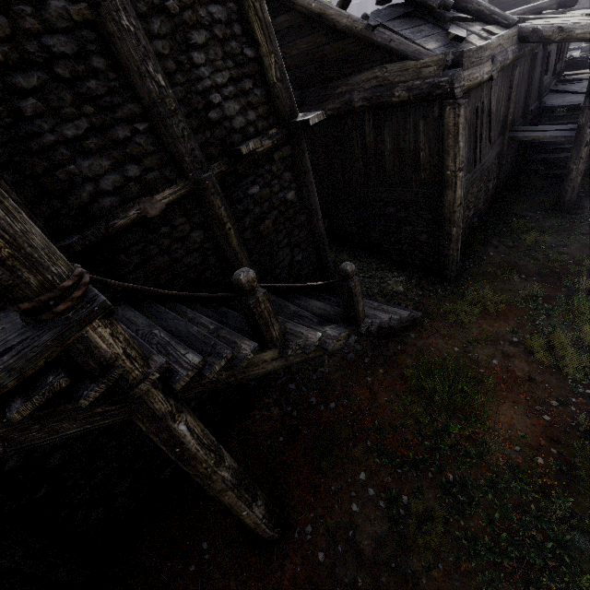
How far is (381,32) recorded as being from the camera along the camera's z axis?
675cm

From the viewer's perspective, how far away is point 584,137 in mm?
8961

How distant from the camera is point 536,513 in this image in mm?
4535

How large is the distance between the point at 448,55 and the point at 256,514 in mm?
9478

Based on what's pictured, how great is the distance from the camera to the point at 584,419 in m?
5.37

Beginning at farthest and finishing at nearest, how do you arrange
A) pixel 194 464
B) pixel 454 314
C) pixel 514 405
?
pixel 454 314 > pixel 514 405 > pixel 194 464

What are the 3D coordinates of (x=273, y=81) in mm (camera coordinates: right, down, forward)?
(-395, -3891, 5379)

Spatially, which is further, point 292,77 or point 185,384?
point 292,77

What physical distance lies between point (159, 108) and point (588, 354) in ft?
29.7

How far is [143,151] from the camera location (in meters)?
4.19

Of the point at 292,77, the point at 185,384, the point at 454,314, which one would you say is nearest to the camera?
the point at 185,384

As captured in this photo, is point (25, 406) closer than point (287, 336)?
Yes

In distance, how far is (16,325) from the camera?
2.93 metres

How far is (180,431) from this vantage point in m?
3.01

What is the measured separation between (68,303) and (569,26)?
13.2 m

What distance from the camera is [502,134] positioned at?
10102 mm

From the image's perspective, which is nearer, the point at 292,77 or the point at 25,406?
the point at 25,406

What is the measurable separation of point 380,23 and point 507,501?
9875 mm

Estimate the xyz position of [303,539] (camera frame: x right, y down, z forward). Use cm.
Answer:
(15, 410, 494)

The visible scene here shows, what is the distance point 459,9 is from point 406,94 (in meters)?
4.97

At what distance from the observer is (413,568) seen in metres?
4.41

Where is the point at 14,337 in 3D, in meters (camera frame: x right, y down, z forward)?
(-1.86, 0.28, 1.95)

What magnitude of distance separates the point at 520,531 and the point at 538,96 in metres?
16.0
